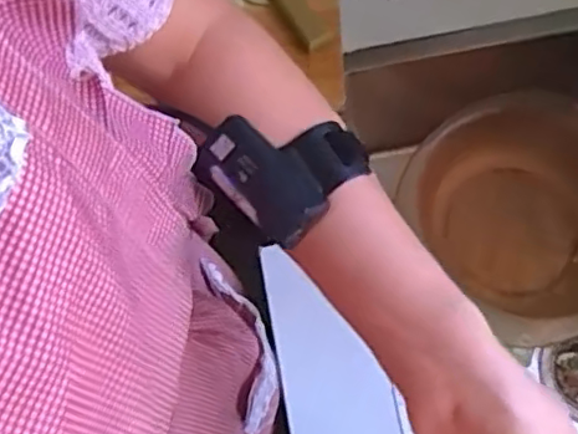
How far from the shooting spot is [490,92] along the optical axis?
0.841 m

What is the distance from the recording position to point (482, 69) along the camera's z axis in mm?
810

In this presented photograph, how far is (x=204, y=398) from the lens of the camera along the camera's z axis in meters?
0.439

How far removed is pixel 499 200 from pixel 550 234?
72 millimetres

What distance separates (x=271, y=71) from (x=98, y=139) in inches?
5.43

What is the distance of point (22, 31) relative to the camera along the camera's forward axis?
0.787 feet

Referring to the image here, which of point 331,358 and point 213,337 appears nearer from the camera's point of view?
point 213,337

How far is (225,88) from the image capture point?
0.385 meters

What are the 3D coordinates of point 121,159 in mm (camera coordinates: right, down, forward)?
(-68, -24, 287)

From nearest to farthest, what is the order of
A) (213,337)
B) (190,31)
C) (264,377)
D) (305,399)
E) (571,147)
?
1. (190,31)
2. (213,337)
3. (264,377)
4. (305,399)
5. (571,147)

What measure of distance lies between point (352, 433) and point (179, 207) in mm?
337

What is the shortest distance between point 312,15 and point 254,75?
0.335m

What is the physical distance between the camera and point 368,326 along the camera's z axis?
37.7 cm

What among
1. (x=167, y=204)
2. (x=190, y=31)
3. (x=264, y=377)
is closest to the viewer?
(x=167, y=204)

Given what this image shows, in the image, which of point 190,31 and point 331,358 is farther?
point 331,358

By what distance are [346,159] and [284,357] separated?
11.73 inches

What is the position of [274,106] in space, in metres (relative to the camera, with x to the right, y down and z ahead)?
(-0.008, -0.062, 0.389)

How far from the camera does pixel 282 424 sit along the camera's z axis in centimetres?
61.0

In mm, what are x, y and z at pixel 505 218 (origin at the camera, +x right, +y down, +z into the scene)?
(268, 1, 862)

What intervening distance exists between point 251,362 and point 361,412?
0.541 feet

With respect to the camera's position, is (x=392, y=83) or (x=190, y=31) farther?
(x=392, y=83)

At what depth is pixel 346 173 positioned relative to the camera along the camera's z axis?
0.370m

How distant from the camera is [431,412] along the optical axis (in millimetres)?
369
